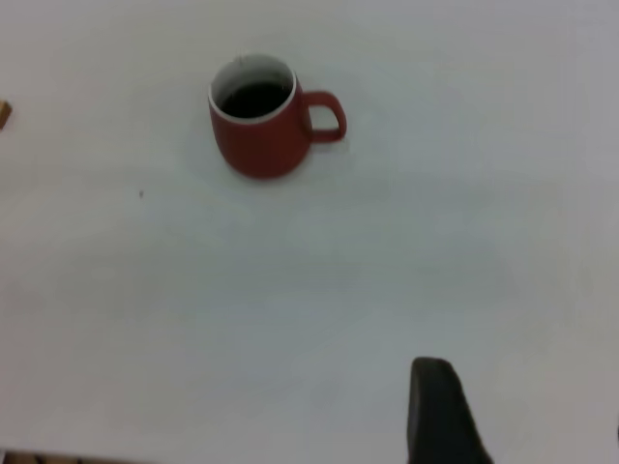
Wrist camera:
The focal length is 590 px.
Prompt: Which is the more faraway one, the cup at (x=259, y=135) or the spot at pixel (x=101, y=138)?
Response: spot at pixel (x=101, y=138)

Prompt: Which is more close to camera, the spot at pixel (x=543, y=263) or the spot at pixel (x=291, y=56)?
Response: spot at pixel (x=543, y=263)

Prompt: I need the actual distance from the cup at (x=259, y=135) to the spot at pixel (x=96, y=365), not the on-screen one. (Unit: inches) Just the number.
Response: 9.6

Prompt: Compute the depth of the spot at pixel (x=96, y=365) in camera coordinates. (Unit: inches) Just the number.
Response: 19.8

